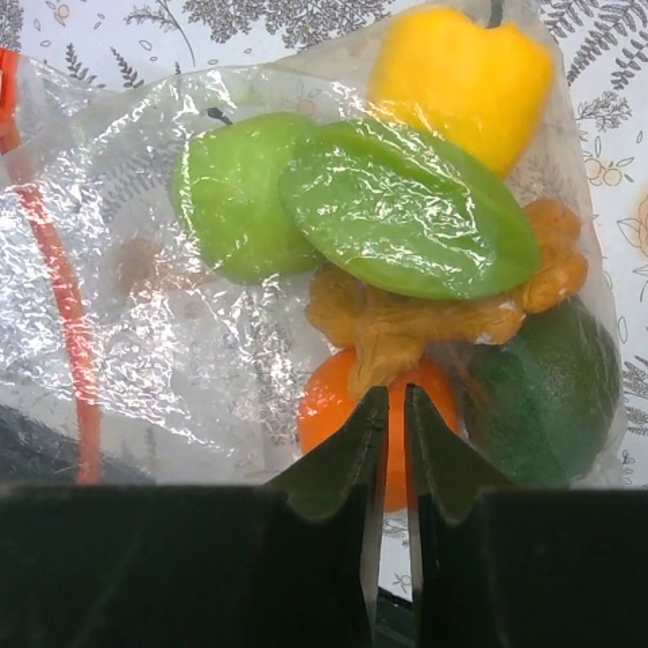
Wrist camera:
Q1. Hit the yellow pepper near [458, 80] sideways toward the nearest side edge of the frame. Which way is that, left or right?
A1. Right

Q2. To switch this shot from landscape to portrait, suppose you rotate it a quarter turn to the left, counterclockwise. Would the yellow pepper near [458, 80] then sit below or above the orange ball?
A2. Above

